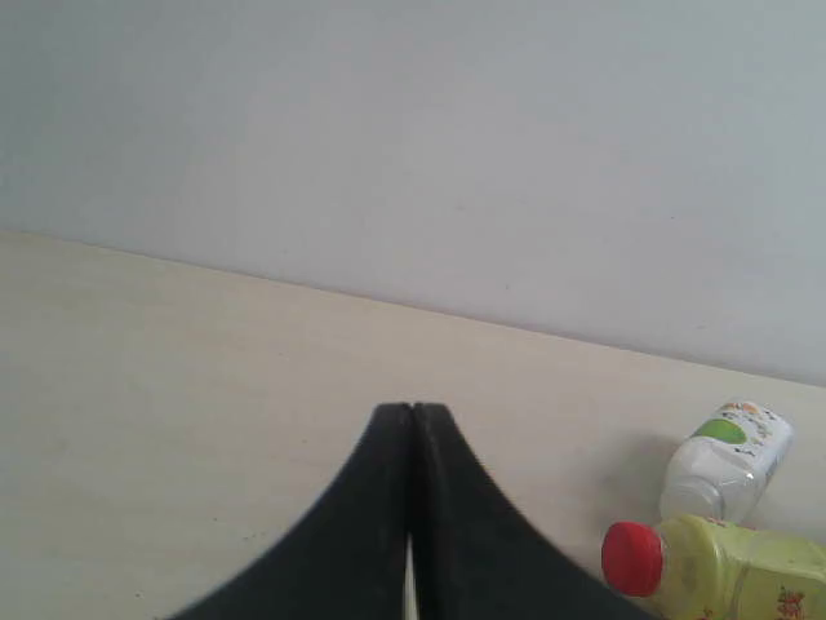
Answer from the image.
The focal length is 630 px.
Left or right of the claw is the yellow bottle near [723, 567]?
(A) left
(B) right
B
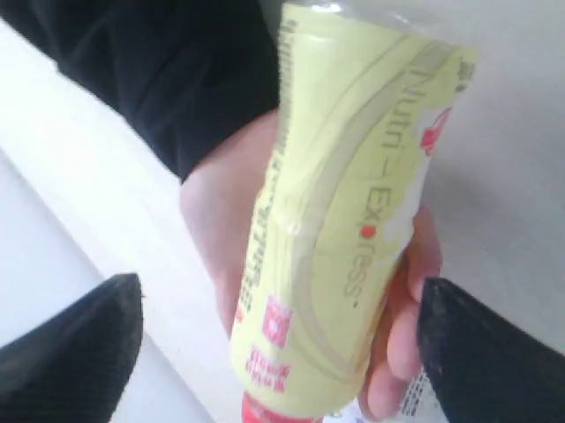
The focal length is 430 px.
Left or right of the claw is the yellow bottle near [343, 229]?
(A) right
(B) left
A
